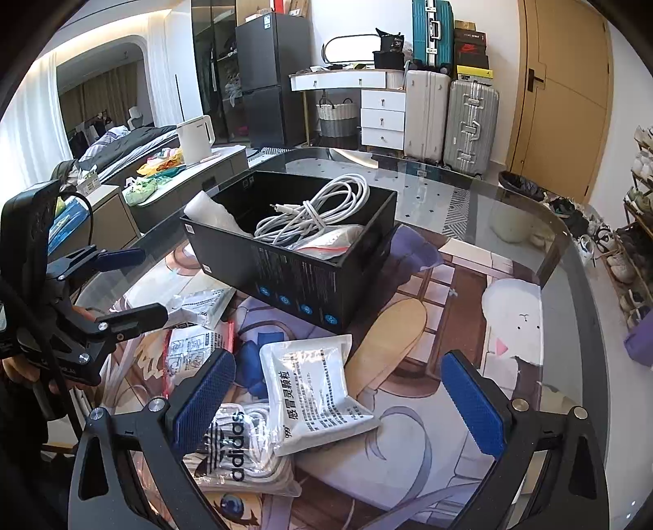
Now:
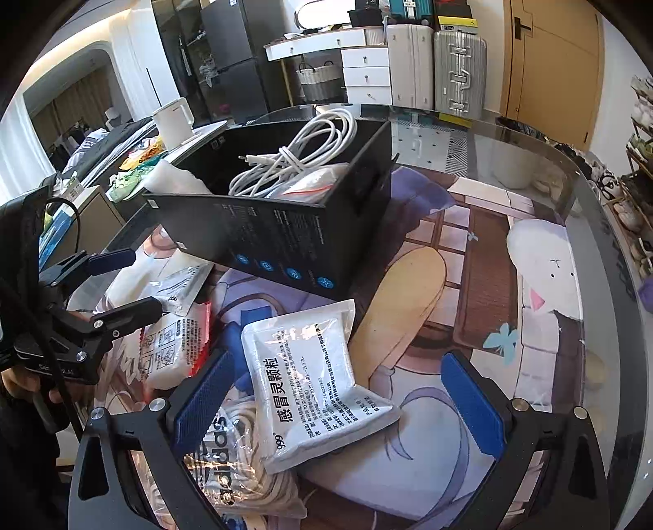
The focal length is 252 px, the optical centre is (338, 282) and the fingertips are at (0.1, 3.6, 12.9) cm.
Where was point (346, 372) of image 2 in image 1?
[342, 387]
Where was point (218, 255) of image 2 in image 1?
[241, 284]
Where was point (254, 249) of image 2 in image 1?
[277, 286]
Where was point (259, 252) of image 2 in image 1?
[281, 289]
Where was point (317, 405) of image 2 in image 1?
[317, 409]
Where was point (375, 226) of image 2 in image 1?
[374, 277]
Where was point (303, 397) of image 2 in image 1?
[307, 402]
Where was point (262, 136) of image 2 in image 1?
[286, 183]
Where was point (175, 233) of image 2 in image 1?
[204, 258]
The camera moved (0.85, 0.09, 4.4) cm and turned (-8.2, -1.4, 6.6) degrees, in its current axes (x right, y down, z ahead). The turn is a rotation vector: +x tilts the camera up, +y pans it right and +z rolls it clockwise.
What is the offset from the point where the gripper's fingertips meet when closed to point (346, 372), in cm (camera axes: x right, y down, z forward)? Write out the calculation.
In image 1: (342, 387)
Lens distortion: too large to triangulate
Depth by eye ~ 11.1 cm
Right of the camera ~ 0.4 cm
Down from the camera ~ 4.2 cm
Offset = (right, down, depth) - fingertips = (0.4, 4.2, 11.1) - (0.1, 3.6, 12.9) = (0.3, 0.6, -1.8) cm
Would the fingertips close on that exact spot? yes
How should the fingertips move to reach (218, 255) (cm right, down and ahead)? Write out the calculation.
In image 1: (241, 284)
Lens distortion: too large to triangulate
Depth by eye ~ 18.1 cm
Right of the camera ~ -9.5 cm
Down from the camera ~ -2.1 cm
Offset = (right, down, depth) - fingertips = (-9.5, -2.1, 18.1) - (0.1, 3.6, 12.9) = (-9.6, -5.7, 5.2) cm
Would the fingertips close on that exact spot? no
